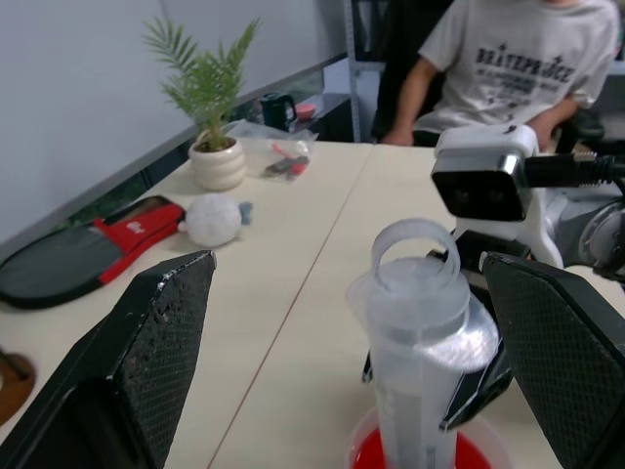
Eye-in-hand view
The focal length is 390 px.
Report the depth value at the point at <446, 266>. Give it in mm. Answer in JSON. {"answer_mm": 152}
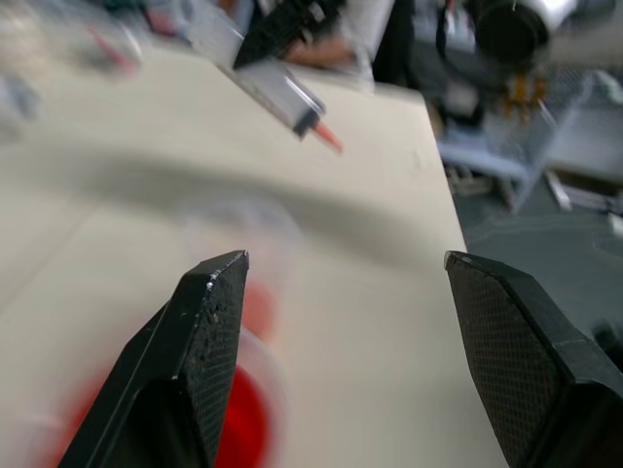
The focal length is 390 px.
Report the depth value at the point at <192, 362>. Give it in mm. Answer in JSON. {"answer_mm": 61}
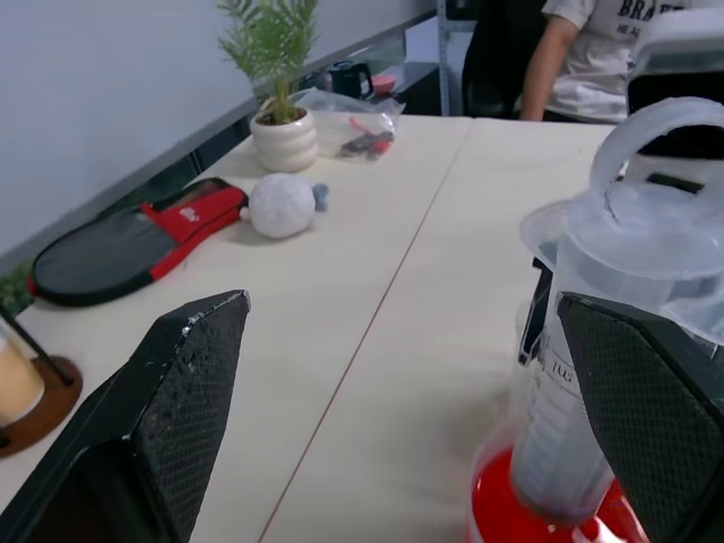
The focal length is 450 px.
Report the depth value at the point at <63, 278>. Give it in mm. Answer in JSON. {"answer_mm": 533}
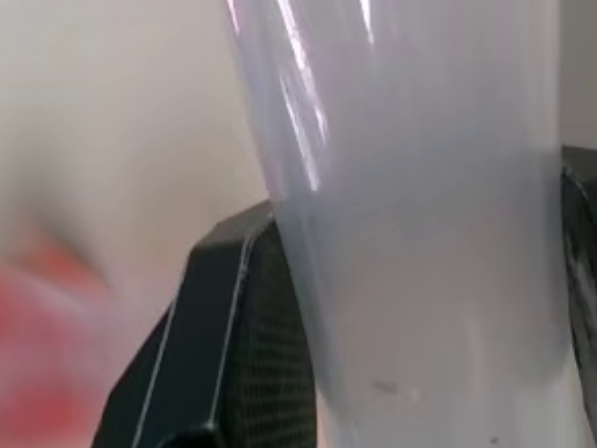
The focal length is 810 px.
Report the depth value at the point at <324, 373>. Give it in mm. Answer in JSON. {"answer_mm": 91}
